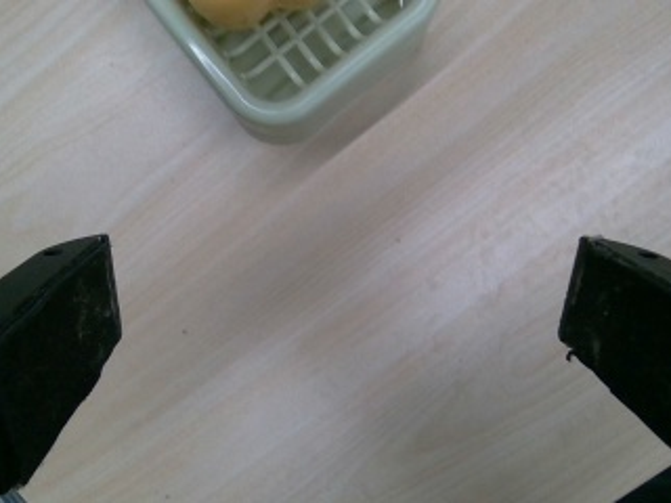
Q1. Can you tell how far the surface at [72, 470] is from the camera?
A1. 19.3 cm.

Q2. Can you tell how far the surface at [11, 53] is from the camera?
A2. 17.6 cm.

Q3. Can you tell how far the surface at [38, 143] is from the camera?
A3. 17.9 cm.

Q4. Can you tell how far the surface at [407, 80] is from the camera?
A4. 18.0 cm.

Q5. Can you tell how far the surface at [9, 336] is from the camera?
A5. 6.0 cm.

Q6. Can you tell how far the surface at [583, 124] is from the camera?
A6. 18.4 cm.

